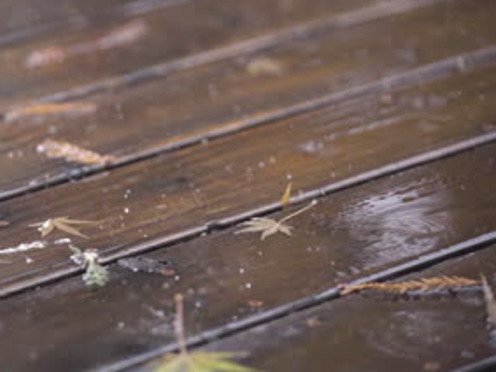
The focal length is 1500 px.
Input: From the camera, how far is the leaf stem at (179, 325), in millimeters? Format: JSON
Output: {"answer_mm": 831}
